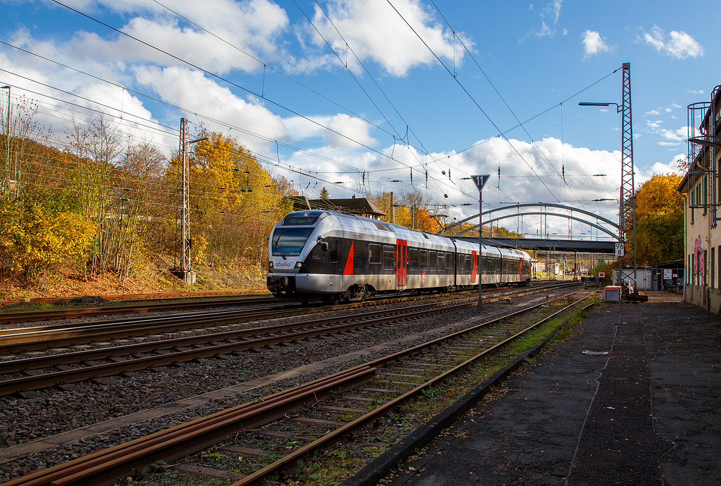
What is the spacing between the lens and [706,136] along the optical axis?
1883 cm

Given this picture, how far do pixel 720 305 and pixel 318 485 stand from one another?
1926cm

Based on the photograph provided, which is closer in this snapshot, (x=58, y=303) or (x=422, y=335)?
(x=422, y=335)

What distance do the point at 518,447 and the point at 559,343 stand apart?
8.09 m

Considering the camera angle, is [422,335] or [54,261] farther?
[54,261]

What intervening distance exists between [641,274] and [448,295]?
23396 millimetres

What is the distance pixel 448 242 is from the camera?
3131cm

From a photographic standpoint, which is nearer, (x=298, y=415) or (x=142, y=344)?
(x=298, y=415)

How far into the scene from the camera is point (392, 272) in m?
23.3

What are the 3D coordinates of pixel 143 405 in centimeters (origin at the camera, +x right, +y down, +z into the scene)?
(-266, 199, 629)

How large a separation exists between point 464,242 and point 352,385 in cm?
2906

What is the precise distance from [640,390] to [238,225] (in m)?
32.3

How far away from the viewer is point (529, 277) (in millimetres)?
54906

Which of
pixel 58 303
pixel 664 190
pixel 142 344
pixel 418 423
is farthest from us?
pixel 664 190

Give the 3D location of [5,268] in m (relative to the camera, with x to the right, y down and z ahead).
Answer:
(-14.35, 1.03, 20.69)

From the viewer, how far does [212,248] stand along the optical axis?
3538 centimetres

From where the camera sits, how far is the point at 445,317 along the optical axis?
17.9m

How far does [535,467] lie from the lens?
4.48 metres

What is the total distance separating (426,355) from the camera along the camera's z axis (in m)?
10.1

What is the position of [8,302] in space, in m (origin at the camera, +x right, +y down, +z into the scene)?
(-12.22, 2.08, 17.80)

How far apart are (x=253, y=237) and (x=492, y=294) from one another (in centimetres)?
1773

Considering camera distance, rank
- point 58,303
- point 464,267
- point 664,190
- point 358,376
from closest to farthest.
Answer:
point 358,376 < point 58,303 < point 464,267 < point 664,190

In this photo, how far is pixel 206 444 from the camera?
461 centimetres
